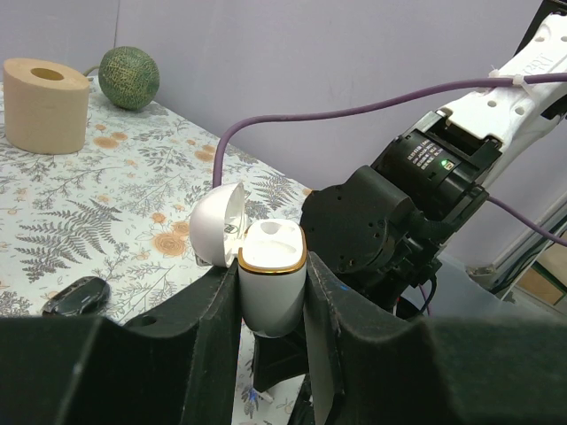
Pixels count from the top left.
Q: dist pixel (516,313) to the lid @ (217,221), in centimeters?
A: Approx. 82.8 cm.
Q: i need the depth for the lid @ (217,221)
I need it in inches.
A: Approx. 4.0 in.
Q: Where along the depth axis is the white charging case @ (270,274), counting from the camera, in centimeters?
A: Approx. 10.4 cm.
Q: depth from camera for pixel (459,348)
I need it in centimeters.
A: Approx. 3.2 cm.
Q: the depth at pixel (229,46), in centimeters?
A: Approx. 75.5 cm.
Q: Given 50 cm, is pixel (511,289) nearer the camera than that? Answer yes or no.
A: No.
